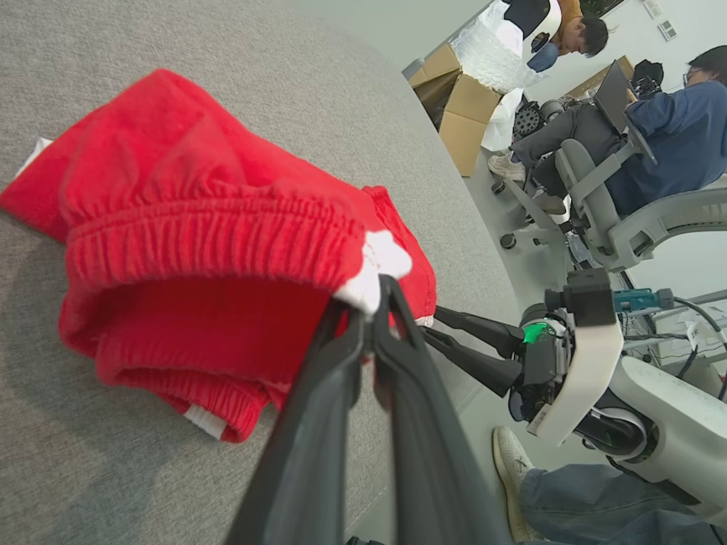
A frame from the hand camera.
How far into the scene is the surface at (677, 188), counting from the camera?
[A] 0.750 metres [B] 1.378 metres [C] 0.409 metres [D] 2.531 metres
[B]
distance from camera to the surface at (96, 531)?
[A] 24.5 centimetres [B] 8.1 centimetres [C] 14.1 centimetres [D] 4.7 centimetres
[C]
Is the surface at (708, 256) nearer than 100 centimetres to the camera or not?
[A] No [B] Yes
[A]
